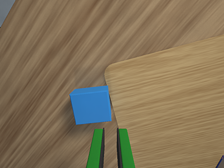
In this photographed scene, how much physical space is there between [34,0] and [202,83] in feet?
0.79

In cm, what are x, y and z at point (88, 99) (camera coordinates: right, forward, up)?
(-2.9, 13.5, -1.8)

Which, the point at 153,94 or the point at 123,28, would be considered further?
the point at 153,94

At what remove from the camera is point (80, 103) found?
0.14 m

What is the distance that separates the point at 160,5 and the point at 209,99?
0.15 metres

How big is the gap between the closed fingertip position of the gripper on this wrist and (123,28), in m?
0.12

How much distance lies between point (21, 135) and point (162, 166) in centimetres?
23.9

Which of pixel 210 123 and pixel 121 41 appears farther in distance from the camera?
pixel 210 123

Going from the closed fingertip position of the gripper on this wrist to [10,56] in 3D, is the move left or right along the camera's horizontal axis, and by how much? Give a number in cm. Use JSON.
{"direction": "left", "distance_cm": 13.3}

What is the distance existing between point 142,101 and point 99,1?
140 mm

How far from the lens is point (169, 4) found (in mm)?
135

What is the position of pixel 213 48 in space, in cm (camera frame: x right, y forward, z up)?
(13.2, 14.7, 4.7)

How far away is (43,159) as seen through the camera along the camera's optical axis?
0.19m

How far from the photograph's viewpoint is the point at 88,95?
134 millimetres

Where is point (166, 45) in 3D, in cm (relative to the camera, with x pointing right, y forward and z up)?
(7.2, 14.6, 5.0)

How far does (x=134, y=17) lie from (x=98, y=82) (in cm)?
9.5

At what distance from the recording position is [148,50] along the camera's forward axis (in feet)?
0.48

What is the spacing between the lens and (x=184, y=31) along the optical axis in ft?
0.47

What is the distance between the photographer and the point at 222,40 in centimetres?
14.4

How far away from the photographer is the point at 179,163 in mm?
193

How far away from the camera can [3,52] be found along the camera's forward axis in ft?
0.48

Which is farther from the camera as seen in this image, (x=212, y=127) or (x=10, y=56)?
(x=212, y=127)

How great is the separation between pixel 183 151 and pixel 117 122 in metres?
0.12

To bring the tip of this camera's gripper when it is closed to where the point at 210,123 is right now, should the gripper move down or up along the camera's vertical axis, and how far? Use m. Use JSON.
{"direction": "down", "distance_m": 0.023}

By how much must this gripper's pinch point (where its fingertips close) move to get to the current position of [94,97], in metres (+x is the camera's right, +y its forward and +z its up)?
(-0.020, 0.052, 0.024)
